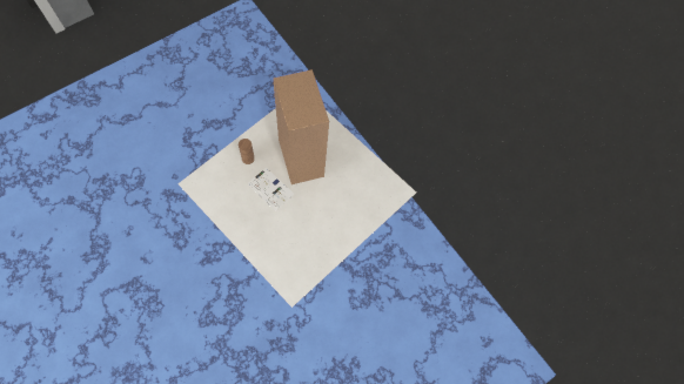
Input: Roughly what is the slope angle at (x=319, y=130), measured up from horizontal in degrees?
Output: 90
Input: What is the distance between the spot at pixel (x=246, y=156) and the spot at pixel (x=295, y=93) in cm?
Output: 21
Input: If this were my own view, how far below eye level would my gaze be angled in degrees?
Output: 66
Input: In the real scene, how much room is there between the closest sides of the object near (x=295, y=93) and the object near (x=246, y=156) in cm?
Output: 6
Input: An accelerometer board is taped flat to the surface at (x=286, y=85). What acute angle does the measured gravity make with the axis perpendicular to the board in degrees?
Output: 0
